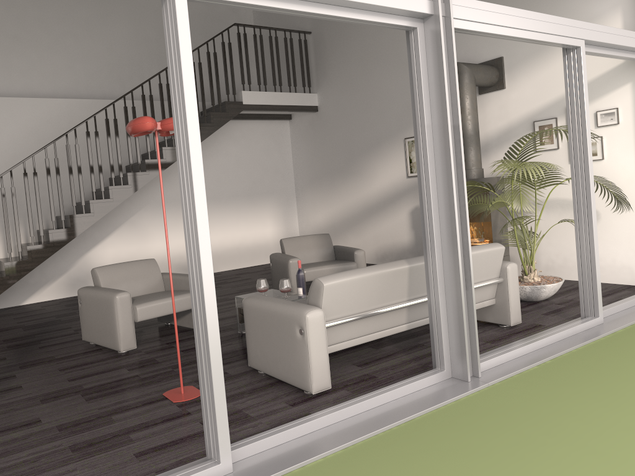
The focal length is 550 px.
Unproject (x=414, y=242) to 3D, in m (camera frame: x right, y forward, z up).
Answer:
(1.44, 8.17, -0.39)

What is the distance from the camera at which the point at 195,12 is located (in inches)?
418

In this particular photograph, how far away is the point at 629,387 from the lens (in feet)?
10.1

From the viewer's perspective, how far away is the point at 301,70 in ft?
31.7

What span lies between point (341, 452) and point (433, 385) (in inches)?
35.9

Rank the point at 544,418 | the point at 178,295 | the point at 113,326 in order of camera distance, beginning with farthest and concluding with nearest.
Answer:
the point at 178,295 > the point at 113,326 > the point at 544,418

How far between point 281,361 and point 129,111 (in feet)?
21.6

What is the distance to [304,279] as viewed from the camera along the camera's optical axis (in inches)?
202

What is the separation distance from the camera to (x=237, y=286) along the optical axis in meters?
7.94

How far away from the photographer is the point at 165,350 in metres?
4.73

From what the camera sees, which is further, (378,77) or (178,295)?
(378,77)

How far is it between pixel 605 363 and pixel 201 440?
2.51 meters

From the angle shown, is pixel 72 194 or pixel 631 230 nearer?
pixel 631 230

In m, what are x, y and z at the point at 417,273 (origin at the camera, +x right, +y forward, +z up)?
(0.70, 3.83, -0.39)

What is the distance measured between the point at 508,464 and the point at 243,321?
3.10 metres

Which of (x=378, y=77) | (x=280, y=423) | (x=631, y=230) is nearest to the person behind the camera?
(x=280, y=423)

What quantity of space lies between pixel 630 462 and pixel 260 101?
778cm

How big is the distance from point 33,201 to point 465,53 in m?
6.43

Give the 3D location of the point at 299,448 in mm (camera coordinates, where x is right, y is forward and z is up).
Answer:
(-85, 2635, -1111)

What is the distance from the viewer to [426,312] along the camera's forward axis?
4.02m

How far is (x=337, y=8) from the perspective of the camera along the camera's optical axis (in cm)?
294

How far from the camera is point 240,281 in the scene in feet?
27.6
